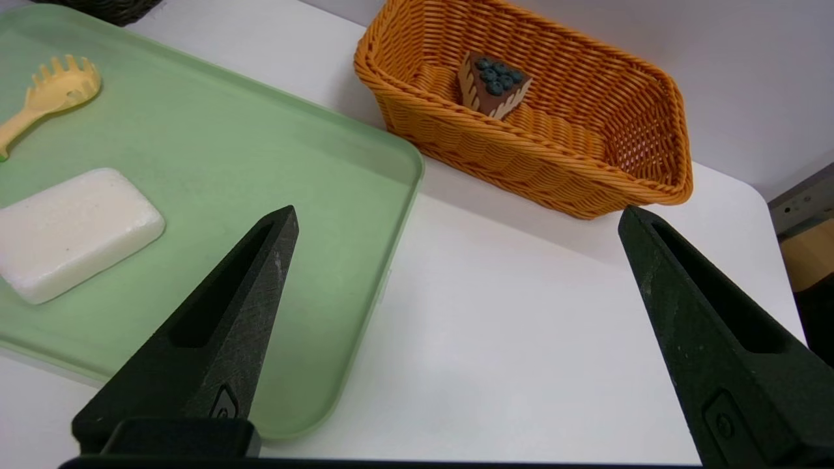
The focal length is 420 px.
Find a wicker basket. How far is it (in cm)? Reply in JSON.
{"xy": [601, 98], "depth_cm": 45.3}
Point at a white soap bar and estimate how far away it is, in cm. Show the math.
Position in the image: (85, 222)
Edges: (49, 188), (96, 273)
Apparent span = sqrt((96 - 49)^2 + (273 - 188)^2) = 97 px
True span ≈ 6.3 cm
Distance = focal length * true span / apparent span = 420 * 6.3 / 97 = 27.3 cm
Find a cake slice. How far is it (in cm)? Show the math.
Position in the image: (493, 83)
Edges: (458, 72), (521, 99)
Apparent span = sqrt((521 - 458)^2 + (99 - 72)^2) = 69 px
True span ≈ 6.8 cm
Distance = focal length * true span / apparent span = 420 * 6.8 / 69 = 41.4 cm
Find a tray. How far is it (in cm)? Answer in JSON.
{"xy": [227, 148], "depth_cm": 35.1}
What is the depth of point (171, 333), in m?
0.075
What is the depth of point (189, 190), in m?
0.323
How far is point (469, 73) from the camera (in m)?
0.403
